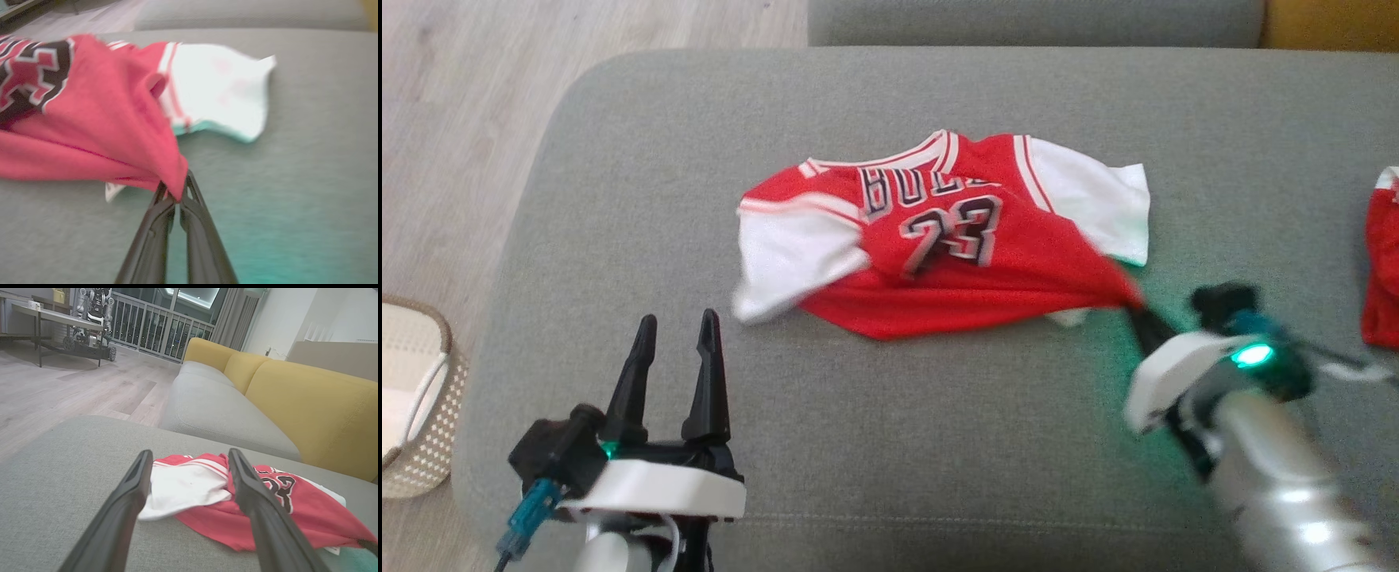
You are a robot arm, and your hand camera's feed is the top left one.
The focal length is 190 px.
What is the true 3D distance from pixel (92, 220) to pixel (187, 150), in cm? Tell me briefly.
As the crow flies, pixel (92, 220) to pixel (187, 150) is 8.7 cm.
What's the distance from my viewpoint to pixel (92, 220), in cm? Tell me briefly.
Pixel (92, 220) has a depth from the camera of 13.2 cm.
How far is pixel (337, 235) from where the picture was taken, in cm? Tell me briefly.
From where the picture was taken, pixel (337, 235) is about 12.4 cm away.
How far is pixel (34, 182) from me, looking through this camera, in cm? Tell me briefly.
The depth of pixel (34, 182) is 14.9 cm.
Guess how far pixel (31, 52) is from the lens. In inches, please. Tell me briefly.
The camera is separated from pixel (31, 52) by 5.5 in.
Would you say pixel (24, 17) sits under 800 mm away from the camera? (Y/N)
N.
